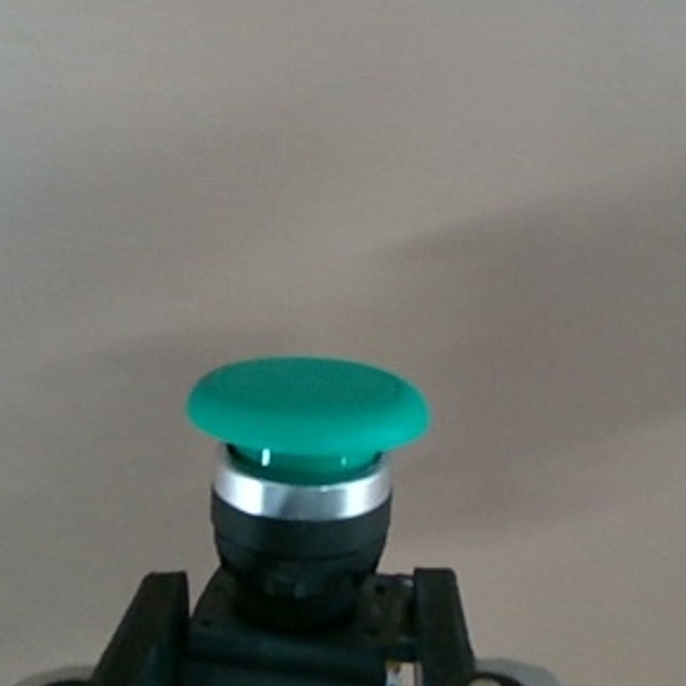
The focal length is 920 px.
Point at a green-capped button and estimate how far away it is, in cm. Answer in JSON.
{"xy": [306, 417], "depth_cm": 13.9}
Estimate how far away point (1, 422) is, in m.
0.220
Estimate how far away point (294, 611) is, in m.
0.137
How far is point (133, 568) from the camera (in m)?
0.234
